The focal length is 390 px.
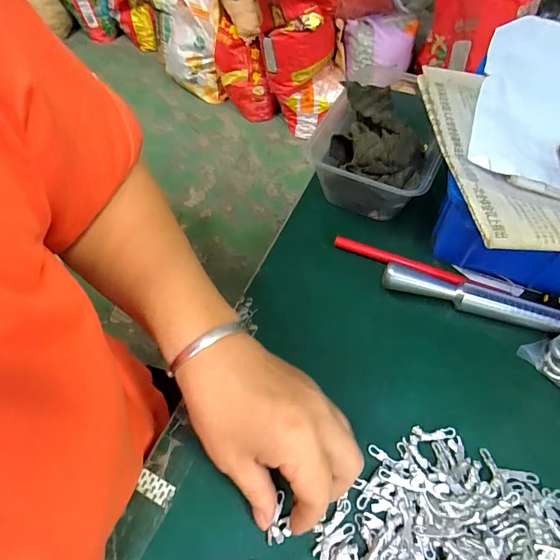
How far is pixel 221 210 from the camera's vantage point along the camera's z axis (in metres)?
1.434

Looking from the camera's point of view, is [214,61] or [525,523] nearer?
[525,523]

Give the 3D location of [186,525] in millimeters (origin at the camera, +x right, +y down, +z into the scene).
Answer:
(-58, 151, 238)

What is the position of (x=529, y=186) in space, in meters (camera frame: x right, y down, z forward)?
(0.163, -0.061, 0.252)

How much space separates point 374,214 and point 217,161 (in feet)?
4.115

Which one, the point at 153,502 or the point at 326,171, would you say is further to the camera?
the point at 326,171

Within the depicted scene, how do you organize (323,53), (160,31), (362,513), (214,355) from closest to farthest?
(214,355) < (362,513) < (323,53) < (160,31)

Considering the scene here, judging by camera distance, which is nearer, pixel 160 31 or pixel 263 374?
pixel 263 374

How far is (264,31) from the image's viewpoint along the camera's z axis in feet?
4.717

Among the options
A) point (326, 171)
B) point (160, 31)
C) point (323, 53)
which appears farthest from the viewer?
point (160, 31)

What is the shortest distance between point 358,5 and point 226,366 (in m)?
1.637

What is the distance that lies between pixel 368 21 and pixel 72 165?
60.62 inches

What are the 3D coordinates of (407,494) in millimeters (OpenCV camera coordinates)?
(79, 133, 239)

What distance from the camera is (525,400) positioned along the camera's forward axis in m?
0.278

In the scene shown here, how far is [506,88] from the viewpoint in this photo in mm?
325

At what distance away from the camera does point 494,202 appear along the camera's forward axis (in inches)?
9.65

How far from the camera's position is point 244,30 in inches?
58.71

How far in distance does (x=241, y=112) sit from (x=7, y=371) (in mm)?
1694

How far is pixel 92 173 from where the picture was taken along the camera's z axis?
0.214m

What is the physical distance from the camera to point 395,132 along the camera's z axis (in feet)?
1.190

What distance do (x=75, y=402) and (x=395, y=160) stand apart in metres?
0.318

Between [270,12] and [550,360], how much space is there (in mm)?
1468

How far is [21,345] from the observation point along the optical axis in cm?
14.8
